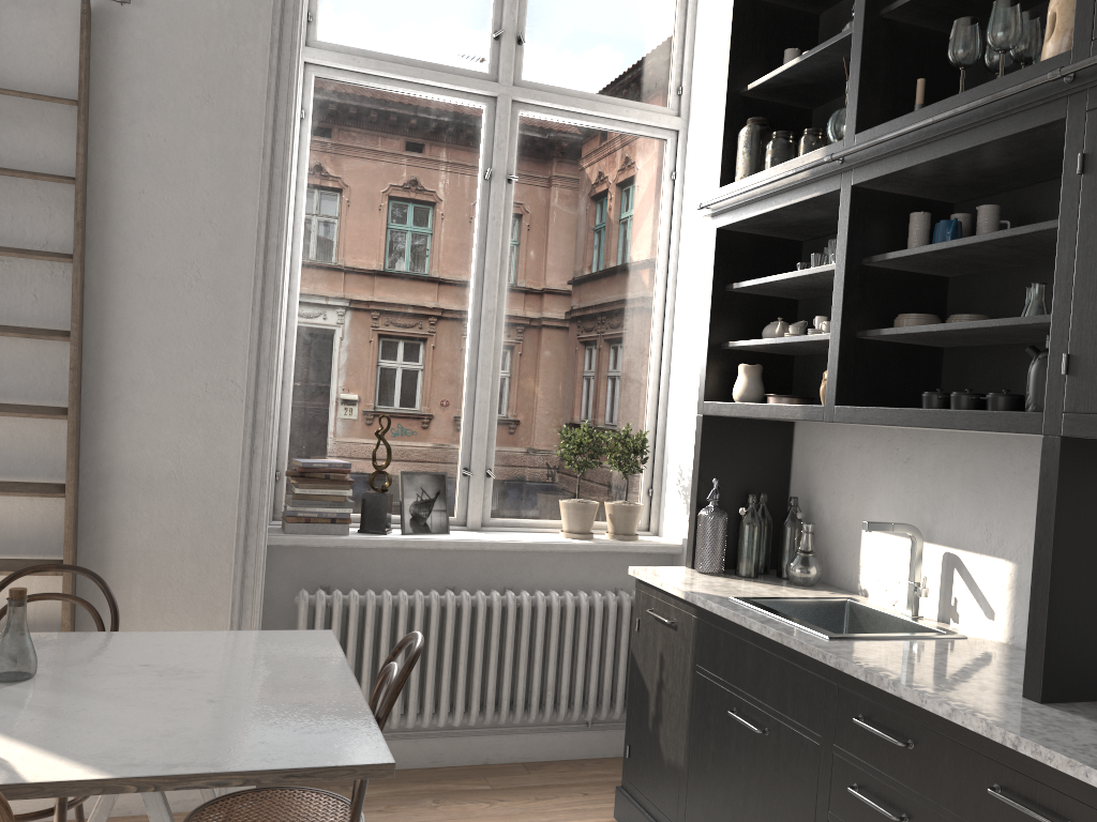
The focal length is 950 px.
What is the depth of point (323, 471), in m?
3.80
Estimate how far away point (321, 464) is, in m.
3.81
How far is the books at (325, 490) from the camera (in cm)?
382.1
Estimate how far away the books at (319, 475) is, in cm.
381.0
